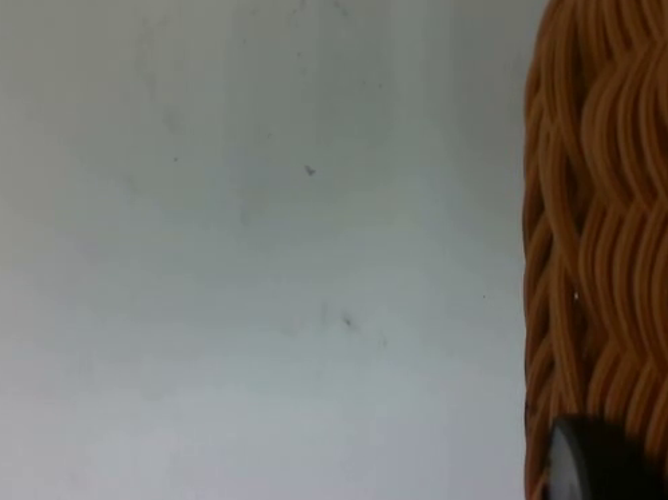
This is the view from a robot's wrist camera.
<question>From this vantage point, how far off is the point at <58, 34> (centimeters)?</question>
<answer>26.1 cm</answer>
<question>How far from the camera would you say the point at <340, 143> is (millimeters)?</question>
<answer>306 mm</answer>
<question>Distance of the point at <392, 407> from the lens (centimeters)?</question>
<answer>32.4 cm</answer>
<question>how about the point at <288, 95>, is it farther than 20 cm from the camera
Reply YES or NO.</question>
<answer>YES</answer>
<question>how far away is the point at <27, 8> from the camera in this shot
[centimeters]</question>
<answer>25.6 cm</answer>
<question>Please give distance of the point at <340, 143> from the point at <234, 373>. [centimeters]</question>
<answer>9.3 cm</answer>
